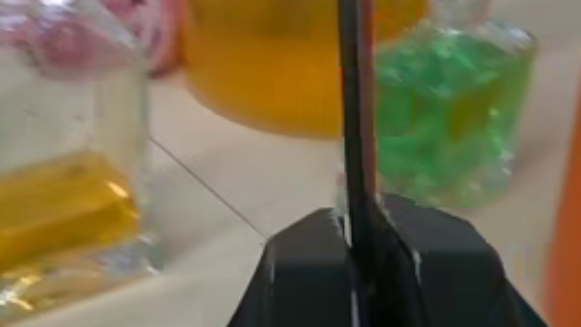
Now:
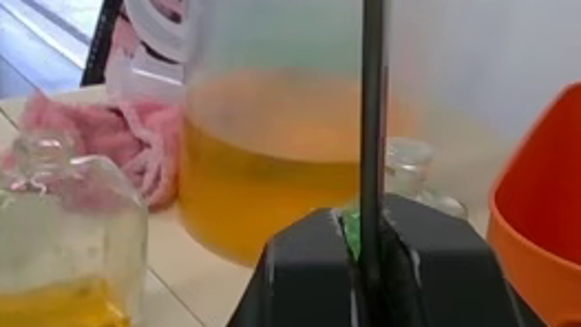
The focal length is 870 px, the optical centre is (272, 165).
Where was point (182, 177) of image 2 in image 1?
[186, 37]
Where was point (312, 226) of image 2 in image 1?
on the gripper
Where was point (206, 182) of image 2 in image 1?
[215, 41]
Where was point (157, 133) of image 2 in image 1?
out of view
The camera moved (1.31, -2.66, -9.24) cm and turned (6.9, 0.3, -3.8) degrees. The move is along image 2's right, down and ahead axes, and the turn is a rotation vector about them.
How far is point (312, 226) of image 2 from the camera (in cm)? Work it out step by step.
Same point in image 1: it moves with the camera, so can't triangulate
Estimated depth ≈ 8.2 cm
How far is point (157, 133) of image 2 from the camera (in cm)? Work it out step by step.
Same point in image 1: out of view, so can't triangulate
Estimated depth ≈ 65.9 cm
